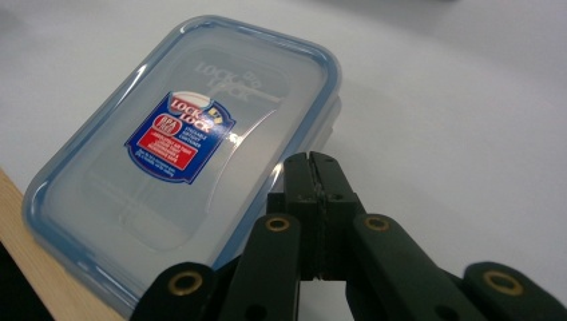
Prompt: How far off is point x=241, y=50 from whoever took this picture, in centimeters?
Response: 18.9

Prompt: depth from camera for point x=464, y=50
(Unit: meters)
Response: 0.178

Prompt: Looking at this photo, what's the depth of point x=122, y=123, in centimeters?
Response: 17.8

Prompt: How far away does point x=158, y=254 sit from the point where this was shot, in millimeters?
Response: 134

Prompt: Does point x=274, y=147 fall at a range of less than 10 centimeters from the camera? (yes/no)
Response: no

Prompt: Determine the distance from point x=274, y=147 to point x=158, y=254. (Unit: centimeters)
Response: 7.7

